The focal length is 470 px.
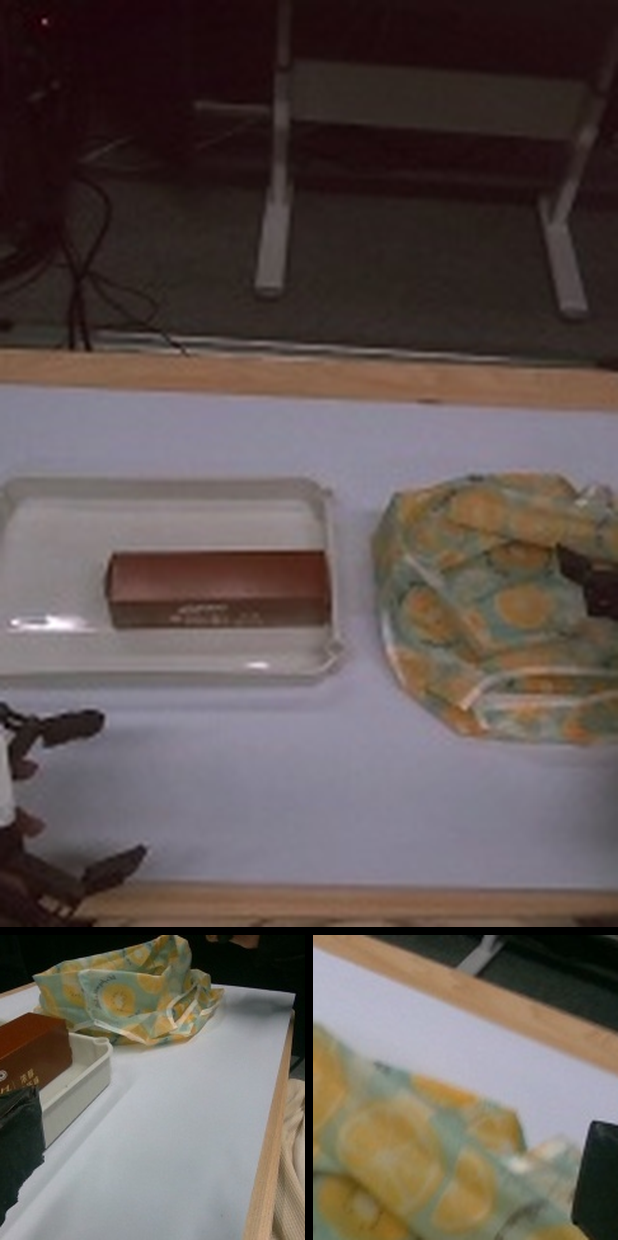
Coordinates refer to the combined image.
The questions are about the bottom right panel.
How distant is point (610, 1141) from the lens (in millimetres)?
91

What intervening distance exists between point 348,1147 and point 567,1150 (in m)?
0.09

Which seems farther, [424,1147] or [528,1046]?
[528,1046]

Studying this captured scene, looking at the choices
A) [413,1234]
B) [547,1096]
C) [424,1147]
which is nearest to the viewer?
[424,1147]

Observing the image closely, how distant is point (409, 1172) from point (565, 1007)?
1.56 metres

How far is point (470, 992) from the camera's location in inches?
17.56

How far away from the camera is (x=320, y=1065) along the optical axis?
0.680ft

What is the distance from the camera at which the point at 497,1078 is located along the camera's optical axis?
0.34 m

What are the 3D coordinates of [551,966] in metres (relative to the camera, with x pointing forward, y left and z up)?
(1.870, -0.294, 0.435)

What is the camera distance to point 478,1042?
14.40 inches

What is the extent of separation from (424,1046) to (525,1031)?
0.373 ft

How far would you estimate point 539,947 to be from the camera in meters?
1.95

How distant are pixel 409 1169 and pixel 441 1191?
0.63 inches

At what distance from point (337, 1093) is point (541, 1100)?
17.2 cm

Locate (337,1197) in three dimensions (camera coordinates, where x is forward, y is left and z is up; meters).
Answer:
(0.224, 0.063, -0.055)

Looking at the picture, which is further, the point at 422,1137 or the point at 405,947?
the point at 405,947

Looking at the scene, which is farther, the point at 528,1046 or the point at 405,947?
the point at 405,947

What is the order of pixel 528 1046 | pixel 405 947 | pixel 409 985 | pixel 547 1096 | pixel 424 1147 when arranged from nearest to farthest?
pixel 424 1147 < pixel 547 1096 < pixel 528 1046 < pixel 409 985 < pixel 405 947

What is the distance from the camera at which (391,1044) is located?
0.34 metres

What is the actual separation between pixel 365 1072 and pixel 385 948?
295mm

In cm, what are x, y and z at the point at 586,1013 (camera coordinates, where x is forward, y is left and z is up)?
(169.5, -37.4, 23.5)

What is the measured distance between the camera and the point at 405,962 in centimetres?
45.4

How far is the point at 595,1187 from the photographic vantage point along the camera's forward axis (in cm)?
9.4
